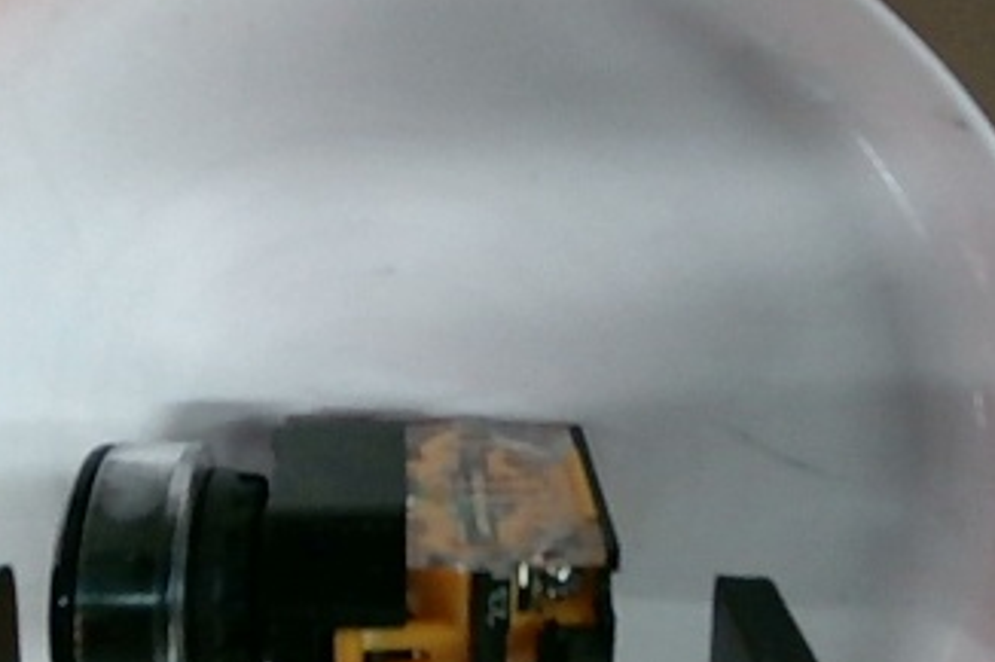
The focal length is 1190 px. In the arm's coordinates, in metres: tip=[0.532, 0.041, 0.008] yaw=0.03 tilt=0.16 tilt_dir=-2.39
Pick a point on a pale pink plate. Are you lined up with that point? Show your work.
Pale pink plate: pixel (383, 111)
Spot straight below the gripper: (375, 605)
Gap right in the picture ≈ 0.000 m
Gap up in the picture ≈ 0.068 m
Picture right, in the arm's axes = (cos(yaw), sin(yaw)) = (cos(0.03), sin(0.03)) = (1.000, 0.030)
Picture up, in the arm's axes = (-sin(yaw), cos(yaw)) = (-0.030, 1.000)
Move = gap right · picture right + gap up · picture up = 0.000 · (1.000, 0.030) + 0.068 · (-0.030, 1.000) = (-0.002, 0.068) m
New position = tip + move = (0.532, 0.041) + (-0.002, 0.068) = (0.530, 0.109) m
Distance to move = √((-0.002)² + 0.068²) = 0.068 m
Lined up (within 0.02 m)? 0.068 ≥ 0.02, so no
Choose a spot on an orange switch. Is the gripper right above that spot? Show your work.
Orange switch: pixel (358, 584)
Spot straight below the gripper: (375, 605)
Gap right in the picture ≈ 0.003 m
Gap up in the picture ≈ 0.018 m
Picture right, in the arm's axes = (cos(yaw), sin(yaw)) = (cos(0.03), sin(0.03)) = (1.000, 0.030)
Picture up, in the arm's axes = (-sin(yaw), cos(yaw)) = (-0.030, 1.000)
Move = gap right · picture right + gap up · picture up = 0.003 · (1.000, 0.030) + 0.018 · (-0.030, 1.000) = (0.002, 0.018) m
New position = tip + move = (0.532, 0.041) + (0.002, 0.018) = (0.534, 0.059) m
Distance to move = √(0.002² + 0.018²) = 0.018 m
Lined up (within 0.02 m)? 0.018 < 0.02, so yes
